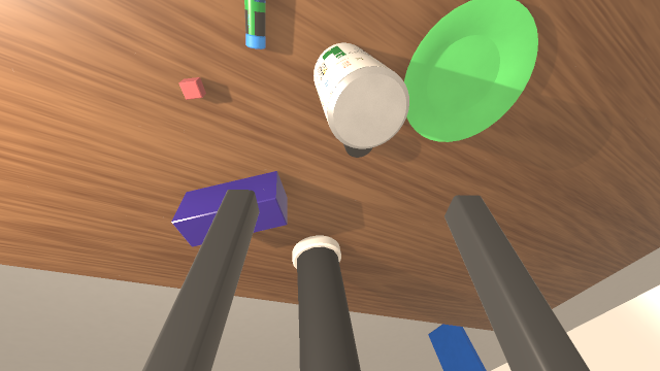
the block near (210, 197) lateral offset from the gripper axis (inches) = 6.7 left
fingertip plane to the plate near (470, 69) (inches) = 9.9
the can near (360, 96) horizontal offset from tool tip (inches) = 0.5 right
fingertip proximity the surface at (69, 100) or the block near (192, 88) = block near (192, 88)
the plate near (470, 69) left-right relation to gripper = right
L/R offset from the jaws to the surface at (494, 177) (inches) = 10.4 right
